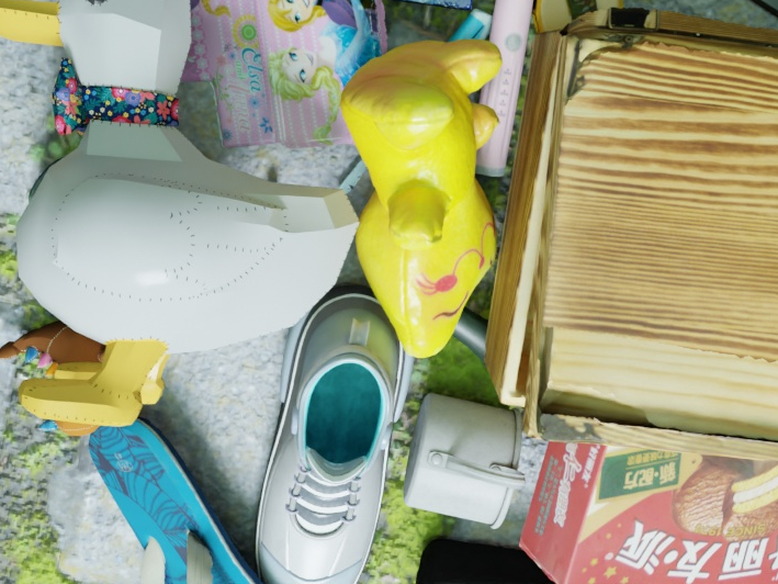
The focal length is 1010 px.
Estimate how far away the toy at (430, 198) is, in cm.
63.3
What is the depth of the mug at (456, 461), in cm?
69.9
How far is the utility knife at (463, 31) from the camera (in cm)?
70.5
